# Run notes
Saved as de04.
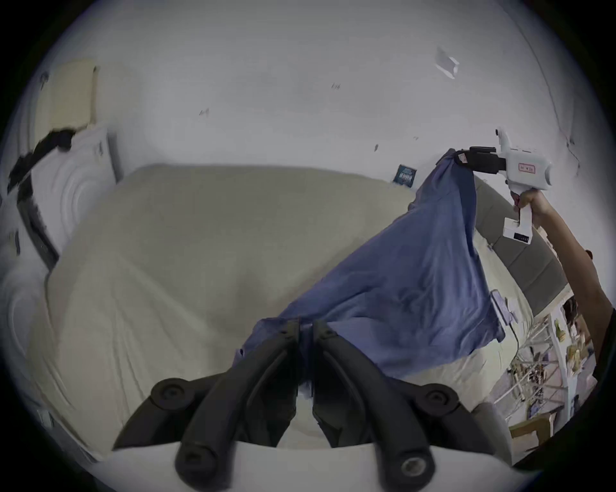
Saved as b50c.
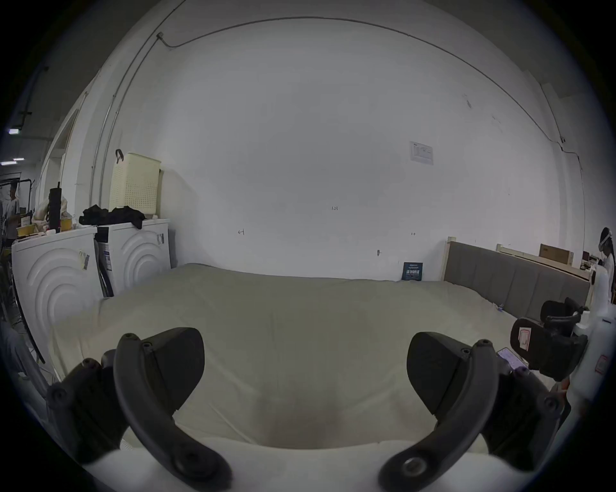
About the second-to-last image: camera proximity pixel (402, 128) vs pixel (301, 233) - pixel (301, 233)
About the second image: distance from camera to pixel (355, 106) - 1061 millimetres
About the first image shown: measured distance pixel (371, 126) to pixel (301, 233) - 823 millimetres
